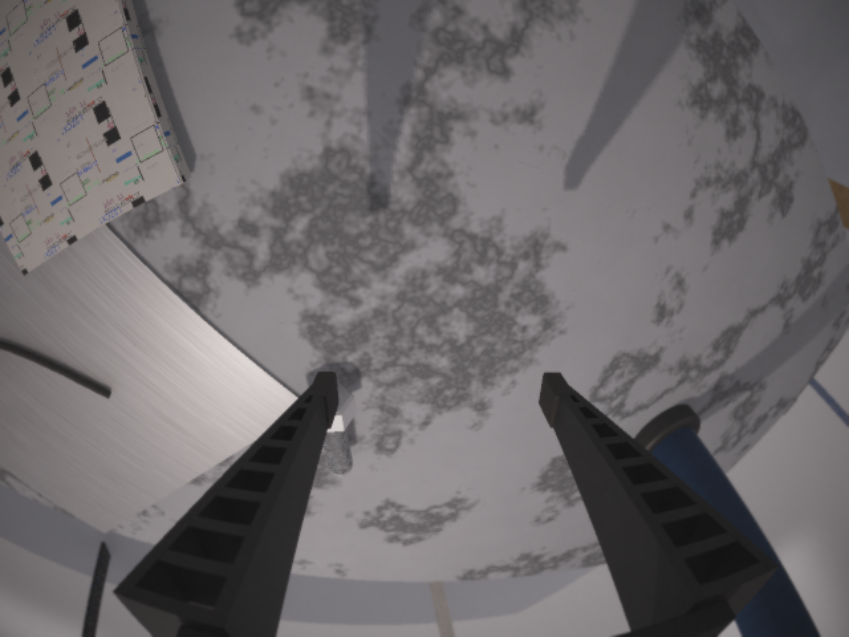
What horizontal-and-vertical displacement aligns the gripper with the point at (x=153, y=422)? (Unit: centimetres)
21.6 cm left and 8.1 cm down
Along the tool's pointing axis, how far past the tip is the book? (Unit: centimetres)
1.4 cm
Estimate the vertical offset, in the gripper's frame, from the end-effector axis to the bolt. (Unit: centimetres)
8.7 cm down
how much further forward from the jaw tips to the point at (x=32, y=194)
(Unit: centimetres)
1.4 cm
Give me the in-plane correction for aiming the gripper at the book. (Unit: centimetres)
17.6 cm left and 12.8 cm up
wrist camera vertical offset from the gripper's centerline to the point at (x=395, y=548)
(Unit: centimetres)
33.1 cm down
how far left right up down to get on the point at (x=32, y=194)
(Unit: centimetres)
22.0 cm left and 9.9 cm up
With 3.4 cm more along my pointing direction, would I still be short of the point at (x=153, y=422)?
yes
